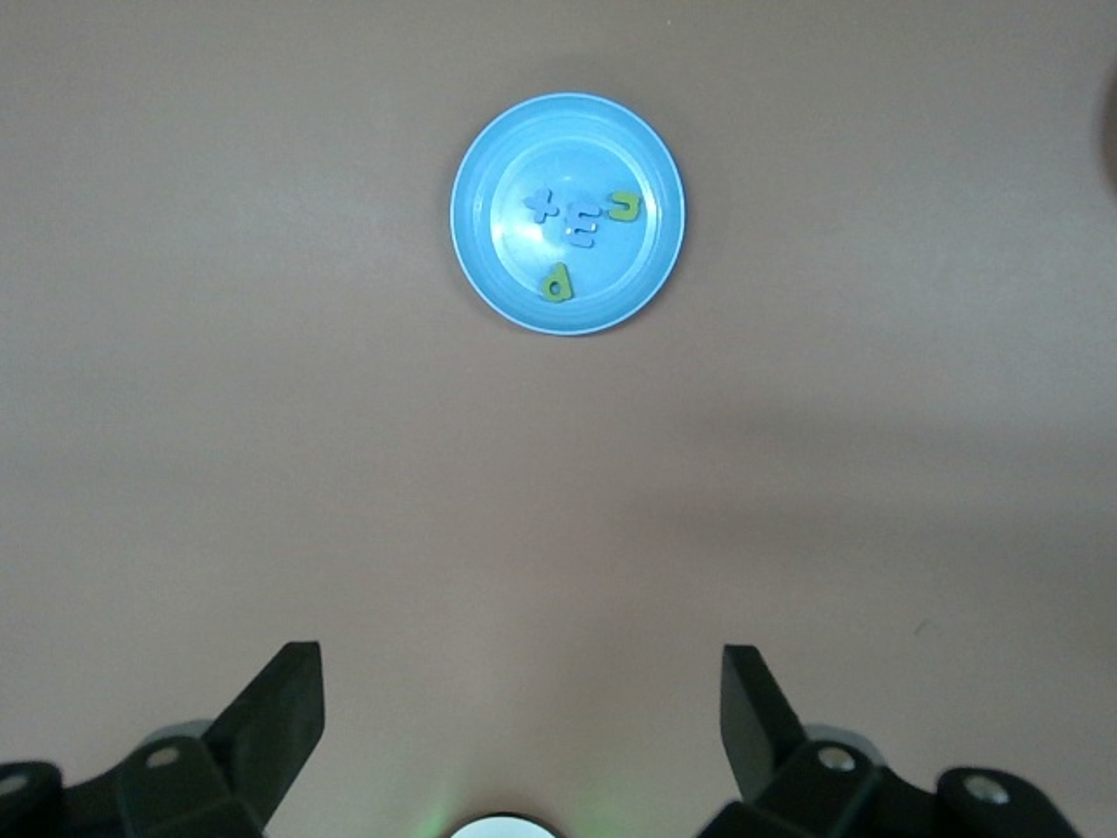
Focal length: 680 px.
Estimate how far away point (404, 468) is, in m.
0.640
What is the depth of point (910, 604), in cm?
64.9
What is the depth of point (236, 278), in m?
0.614
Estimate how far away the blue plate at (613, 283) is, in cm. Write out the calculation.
True span ≈ 20.0 cm
Edge pixels: (568, 93), (568, 334)
Span in pixels = 334 - 93 = 241 px
Depth = focal length · true span / span in pixels = 680 · 20.0 / 241 = 56.4 cm
